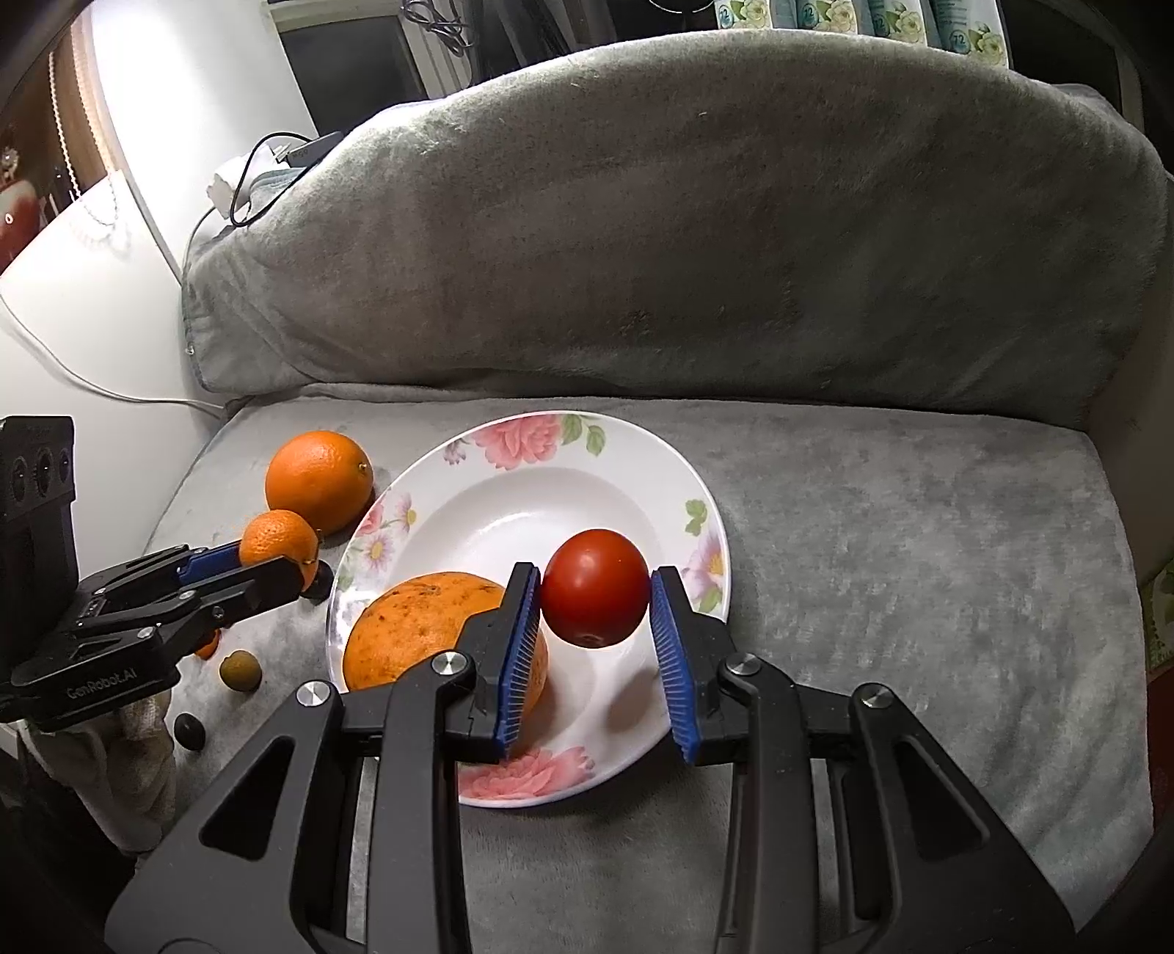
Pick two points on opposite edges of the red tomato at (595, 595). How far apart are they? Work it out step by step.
True size ≈ 3.3 cm
Edges: (595, 529), (595, 649)
Size in the image = 649 - 529 = 120 px
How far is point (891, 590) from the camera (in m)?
0.151
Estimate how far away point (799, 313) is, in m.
0.202
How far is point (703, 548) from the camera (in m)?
0.162
